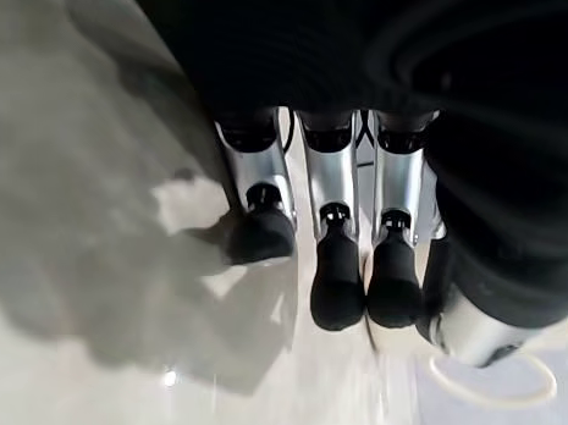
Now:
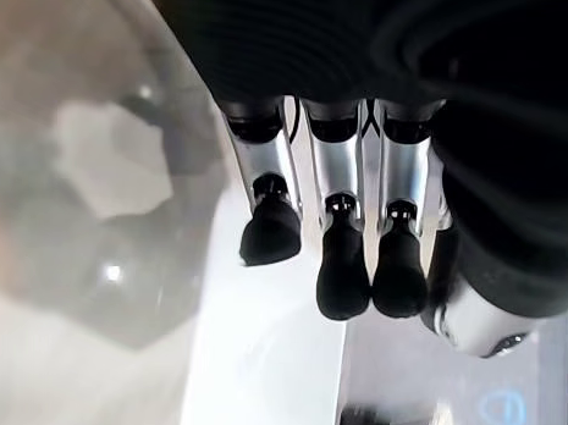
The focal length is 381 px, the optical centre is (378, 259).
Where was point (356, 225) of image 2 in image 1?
moved
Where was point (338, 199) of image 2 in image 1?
moved
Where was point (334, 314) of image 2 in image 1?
moved
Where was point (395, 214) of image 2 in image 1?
moved
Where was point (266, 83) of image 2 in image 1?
on the gripper
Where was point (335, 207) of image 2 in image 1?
moved
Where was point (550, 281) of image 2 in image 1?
on the gripper
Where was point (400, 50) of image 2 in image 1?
on the gripper
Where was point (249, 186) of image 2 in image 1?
on the gripper
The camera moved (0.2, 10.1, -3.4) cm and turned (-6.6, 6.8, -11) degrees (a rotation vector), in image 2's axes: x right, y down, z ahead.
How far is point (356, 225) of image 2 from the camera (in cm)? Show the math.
Same point in image 1: it moved, so can't triangulate
Estimated depth ≈ 15.7 cm
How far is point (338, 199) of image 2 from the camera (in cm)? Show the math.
Same point in image 1: it moved, so can't triangulate
Estimated depth ≈ 15.4 cm
